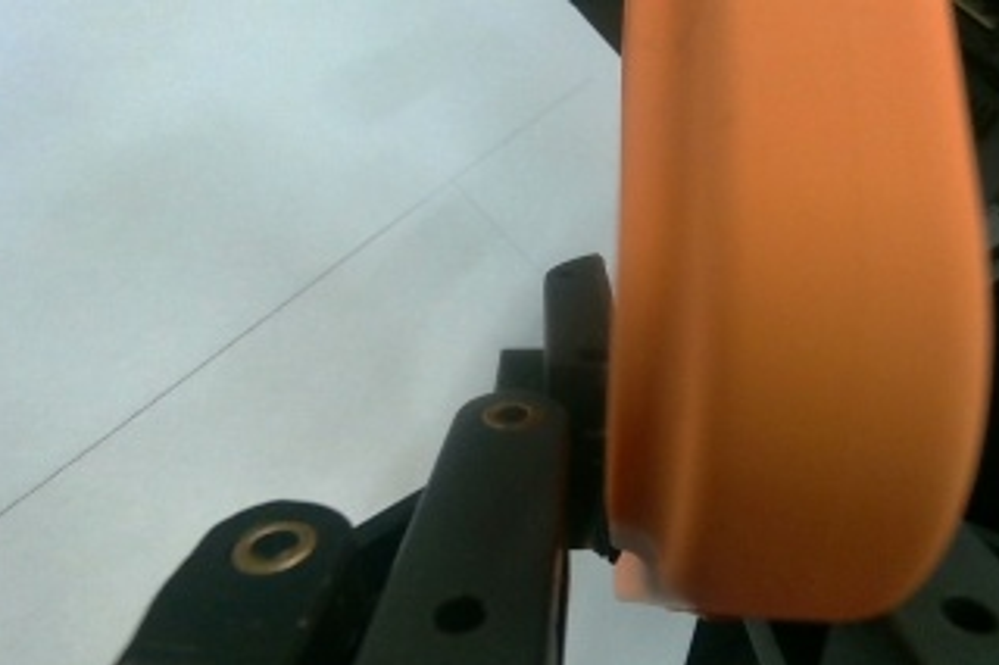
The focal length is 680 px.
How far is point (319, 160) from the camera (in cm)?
26.6
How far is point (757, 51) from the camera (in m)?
0.05
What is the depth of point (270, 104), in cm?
26.3
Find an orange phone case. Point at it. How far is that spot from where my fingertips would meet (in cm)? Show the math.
Where the fingertips would meet: at (607, 345), depth ~ 10.8 cm
Orange phone case: at (800, 373), depth ~ 4.9 cm
Ahead = object depth - fingertip depth = 4.9 - 10.8 = -5.9 cm
Right of the fingertips ~ 1.1 cm
Down from the fingertips ~ 0.5 cm
Straight-line distance = sqrt(ahead**2 + right**2 + down**2) = sqrt((-5.9)**2 + 1.1**2 + 0.5**2) = 6.0 cm
